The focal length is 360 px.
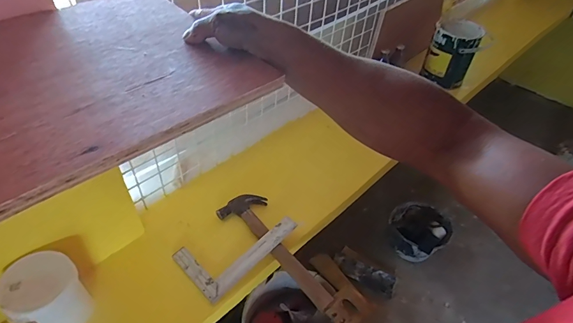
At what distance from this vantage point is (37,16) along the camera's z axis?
453mm

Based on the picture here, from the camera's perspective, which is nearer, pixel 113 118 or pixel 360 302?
pixel 113 118

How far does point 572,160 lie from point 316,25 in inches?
60.40

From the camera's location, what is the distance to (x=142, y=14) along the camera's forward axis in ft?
1.55

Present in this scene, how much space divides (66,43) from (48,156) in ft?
0.63

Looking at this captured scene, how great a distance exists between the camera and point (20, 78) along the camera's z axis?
0.35 metres

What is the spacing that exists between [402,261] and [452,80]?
82.2 centimetres

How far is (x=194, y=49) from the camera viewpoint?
0.42 meters

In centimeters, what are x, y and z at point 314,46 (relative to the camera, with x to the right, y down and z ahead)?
(3.0, -12.5, 39.1)

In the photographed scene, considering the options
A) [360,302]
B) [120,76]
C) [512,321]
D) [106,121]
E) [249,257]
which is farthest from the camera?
[512,321]

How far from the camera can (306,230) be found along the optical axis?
37.30 inches

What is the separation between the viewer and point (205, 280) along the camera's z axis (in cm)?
77.5

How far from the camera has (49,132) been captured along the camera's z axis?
305 mm

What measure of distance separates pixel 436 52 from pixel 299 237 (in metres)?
0.86

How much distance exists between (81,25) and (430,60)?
1200 millimetres

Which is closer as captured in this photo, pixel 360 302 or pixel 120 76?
pixel 120 76

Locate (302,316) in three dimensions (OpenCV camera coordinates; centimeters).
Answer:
(4.9, 48.3, 111.4)

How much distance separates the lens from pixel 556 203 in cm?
25.5

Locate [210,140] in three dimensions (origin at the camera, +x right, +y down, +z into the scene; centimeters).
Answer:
(-23.8, -6.5, 112.0)

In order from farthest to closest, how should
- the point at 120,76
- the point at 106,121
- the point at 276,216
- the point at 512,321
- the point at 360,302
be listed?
1. the point at 512,321
2. the point at 276,216
3. the point at 360,302
4. the point at 120,76
5. the point at 106,121

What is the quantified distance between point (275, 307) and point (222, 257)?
373 mm

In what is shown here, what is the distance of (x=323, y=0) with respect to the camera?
94.2 centimetres

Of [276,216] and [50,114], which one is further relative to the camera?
[276,216]
